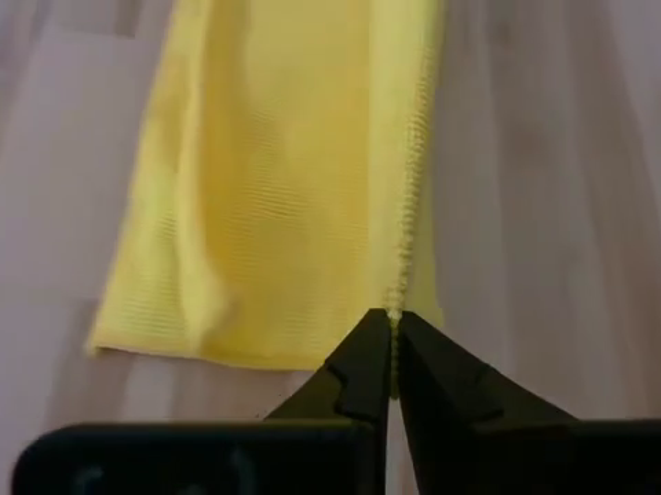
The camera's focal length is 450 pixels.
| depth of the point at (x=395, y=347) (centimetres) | 8.9 |
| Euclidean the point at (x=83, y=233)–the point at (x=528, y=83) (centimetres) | 22.0 |
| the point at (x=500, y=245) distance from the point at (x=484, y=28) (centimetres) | 12.2 |
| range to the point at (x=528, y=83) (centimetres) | 22.3 |
